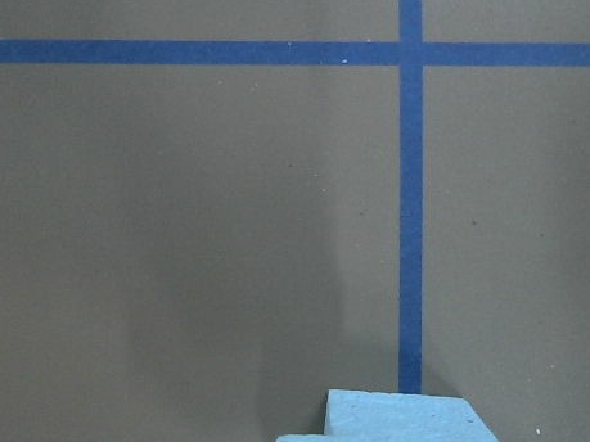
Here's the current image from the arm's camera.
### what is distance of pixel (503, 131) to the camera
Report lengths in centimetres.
25.4 cm.

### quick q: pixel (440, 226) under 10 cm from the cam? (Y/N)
N.

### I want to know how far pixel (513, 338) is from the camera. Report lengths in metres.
0.255 m.

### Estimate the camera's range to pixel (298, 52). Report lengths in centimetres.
25.6 cm.

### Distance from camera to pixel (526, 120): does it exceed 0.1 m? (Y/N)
Y.

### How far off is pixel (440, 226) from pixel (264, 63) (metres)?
0.103 m.

